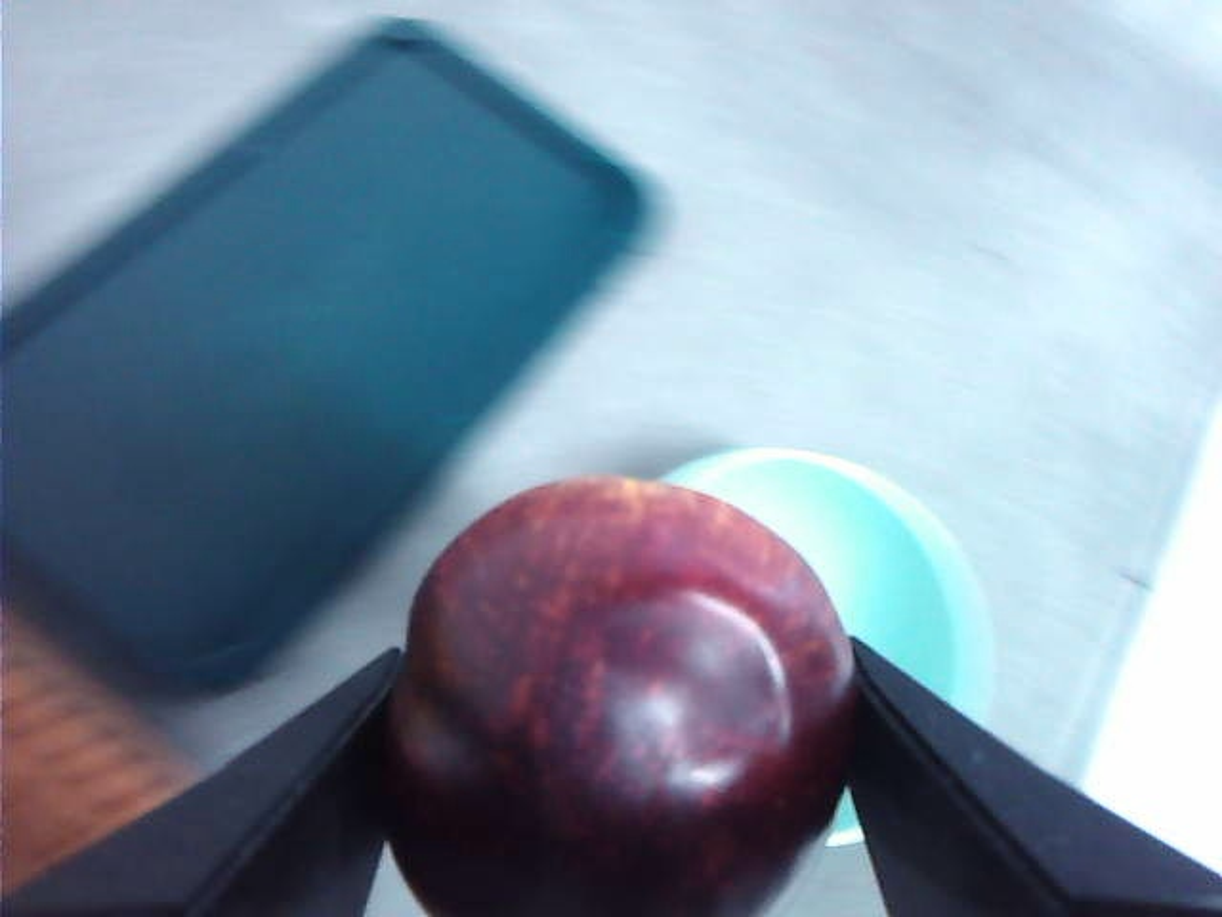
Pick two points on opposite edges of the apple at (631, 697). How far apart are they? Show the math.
Real size: about 5.4 cm
Edges: (392, 697), (854, 697)
Size in pixels = 854 - 392 = 462 px
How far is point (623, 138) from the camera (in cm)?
40.0
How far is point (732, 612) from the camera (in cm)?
9.4
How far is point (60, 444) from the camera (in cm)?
30.5
